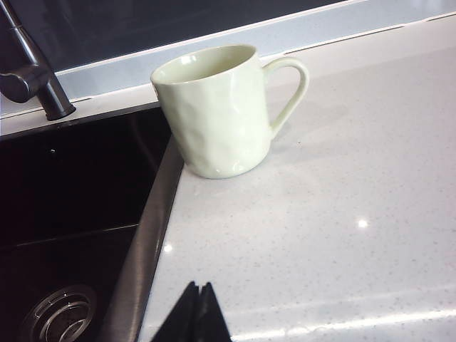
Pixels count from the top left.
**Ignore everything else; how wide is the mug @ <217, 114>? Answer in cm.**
~12.3 centimetres.

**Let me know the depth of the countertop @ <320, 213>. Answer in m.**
~0.224 metres.

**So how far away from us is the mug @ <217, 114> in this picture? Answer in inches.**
~9.7 inches.

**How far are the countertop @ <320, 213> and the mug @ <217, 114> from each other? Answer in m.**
~0.105 metres.

